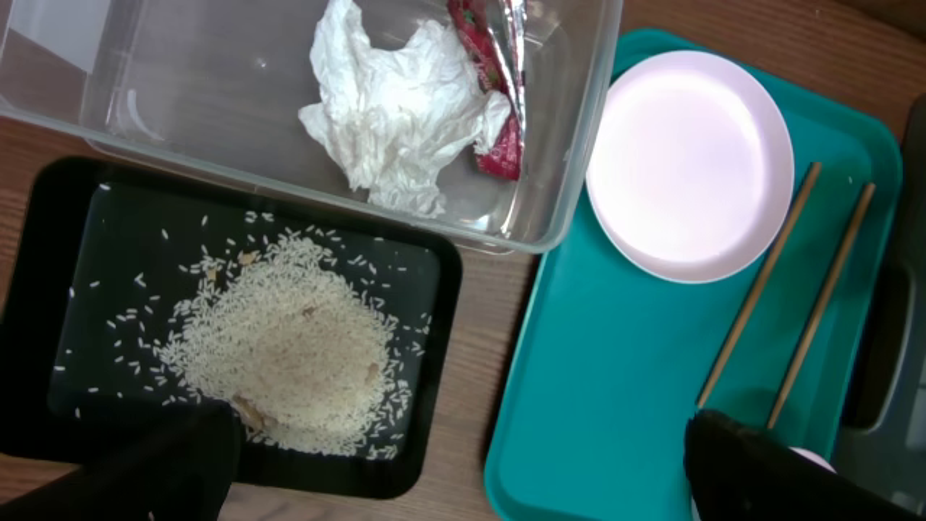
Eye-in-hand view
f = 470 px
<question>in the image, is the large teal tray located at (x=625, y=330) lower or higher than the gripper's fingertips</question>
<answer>Higher</answer>
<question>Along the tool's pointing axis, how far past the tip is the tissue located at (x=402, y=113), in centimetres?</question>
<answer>~26.9 centimetres</answer>
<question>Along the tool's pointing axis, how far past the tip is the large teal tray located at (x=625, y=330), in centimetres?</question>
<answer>~25.5 centimetres</answer>
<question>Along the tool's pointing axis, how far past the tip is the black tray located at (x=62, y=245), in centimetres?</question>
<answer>~21.3 centimetres</answer>
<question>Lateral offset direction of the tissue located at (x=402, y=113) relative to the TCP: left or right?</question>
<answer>Left</answer>
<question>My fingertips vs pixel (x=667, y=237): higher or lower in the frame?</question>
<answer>Lower</answer>
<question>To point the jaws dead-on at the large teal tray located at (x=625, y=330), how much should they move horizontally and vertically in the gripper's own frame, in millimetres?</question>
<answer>Right 135 millimetres / down 151 millimetres</answer>
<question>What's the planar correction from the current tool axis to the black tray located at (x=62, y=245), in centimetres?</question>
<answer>Left 26.8 centimetres / down 5.5 centimetres</answer>
